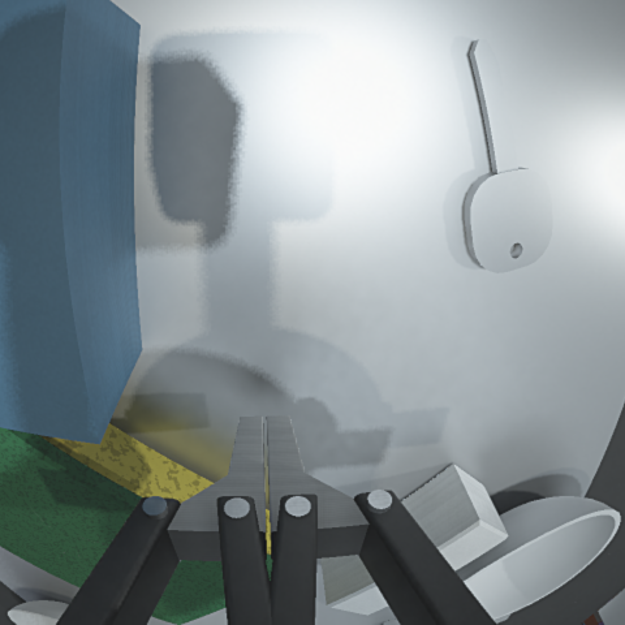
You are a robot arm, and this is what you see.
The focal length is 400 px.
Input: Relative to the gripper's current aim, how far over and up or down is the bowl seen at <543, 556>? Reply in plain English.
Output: 145 mm to the right and 111 mm down to line up with the bowl seen at <543, 556>.
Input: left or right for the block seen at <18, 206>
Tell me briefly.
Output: Left, no doubt.
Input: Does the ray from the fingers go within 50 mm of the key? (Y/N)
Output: N
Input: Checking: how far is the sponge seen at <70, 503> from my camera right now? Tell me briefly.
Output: The camera is 89 mm from the sponge seen at <70, 503>.
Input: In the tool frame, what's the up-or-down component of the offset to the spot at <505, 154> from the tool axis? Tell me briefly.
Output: The spot at <505, 154> is 68 mm up.
